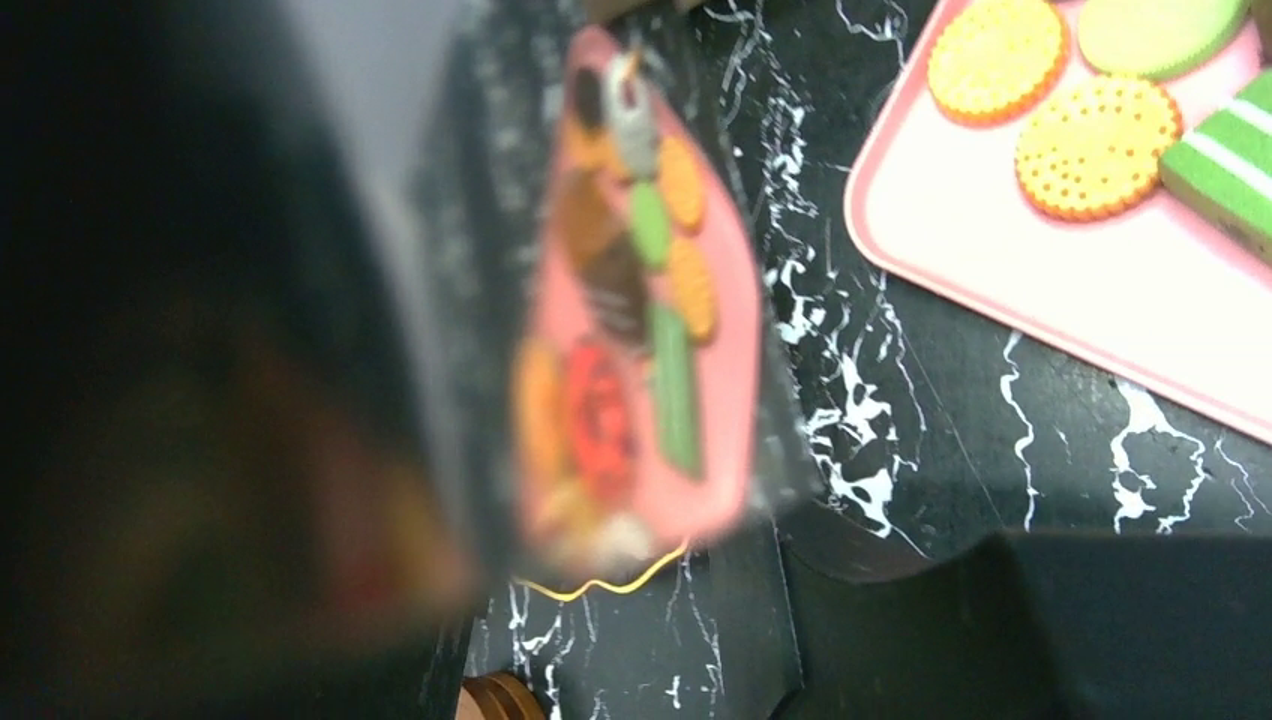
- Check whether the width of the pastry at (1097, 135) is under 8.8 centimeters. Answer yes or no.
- yes
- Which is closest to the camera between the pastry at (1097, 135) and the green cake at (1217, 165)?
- the green cake
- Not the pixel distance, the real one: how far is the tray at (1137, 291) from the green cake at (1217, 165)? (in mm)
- 44 millimeters
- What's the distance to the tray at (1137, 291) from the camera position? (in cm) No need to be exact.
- 22 centimeters
